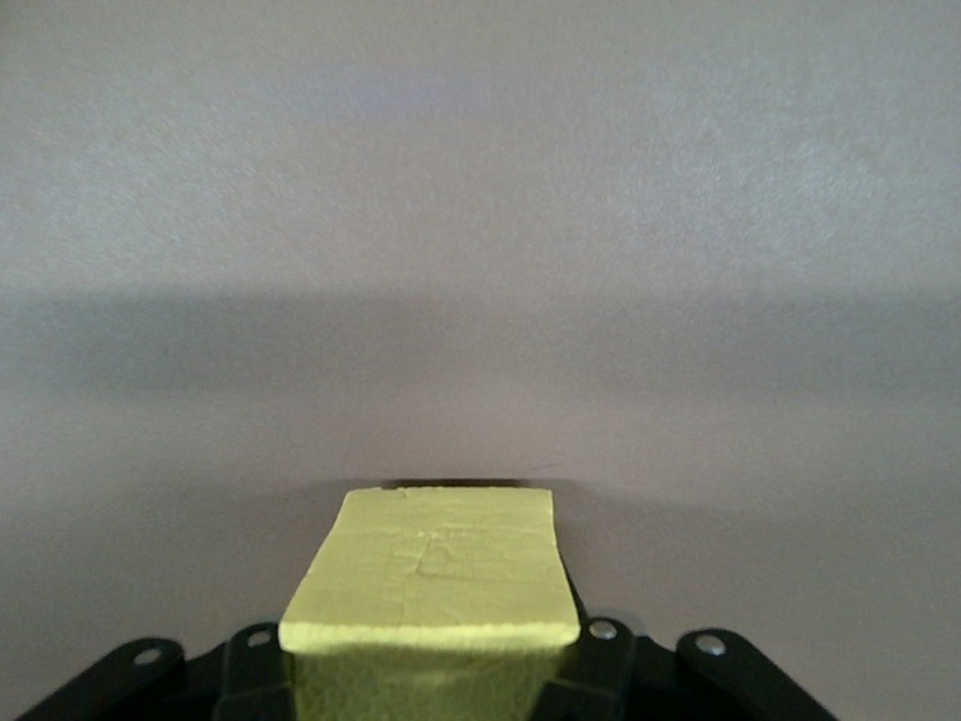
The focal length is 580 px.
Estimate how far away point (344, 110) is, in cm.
15.8
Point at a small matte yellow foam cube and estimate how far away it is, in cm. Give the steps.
Pixel: (431, 612)
Endpoints: (290, 604), (574, 604)
Size in pixels = 574 - 290 = 284 px
Real size: about 5.6 cm
Depth = focal length * real size / size in pixels = 580 * 5.6 / 284 = 11.4 cm
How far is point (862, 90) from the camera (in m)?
0.156
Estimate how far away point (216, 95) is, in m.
0.158
